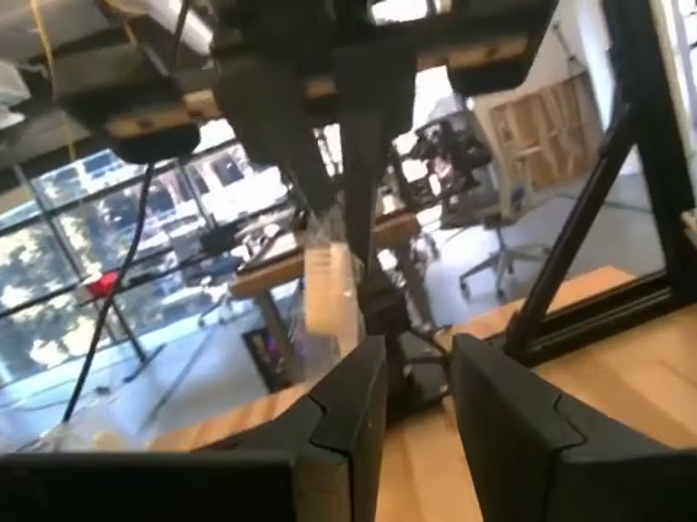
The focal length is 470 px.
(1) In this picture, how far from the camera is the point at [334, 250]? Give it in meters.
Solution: Roughly 0.161 m.
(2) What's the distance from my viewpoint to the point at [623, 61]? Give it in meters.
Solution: 0.449 m or so.
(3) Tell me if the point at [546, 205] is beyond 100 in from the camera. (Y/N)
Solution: Y.
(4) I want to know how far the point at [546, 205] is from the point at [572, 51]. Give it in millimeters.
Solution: About 1250 mm.
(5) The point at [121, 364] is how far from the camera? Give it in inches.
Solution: Roughly 160.7 in.
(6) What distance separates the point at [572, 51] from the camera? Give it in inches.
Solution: It's 143.0 in away.
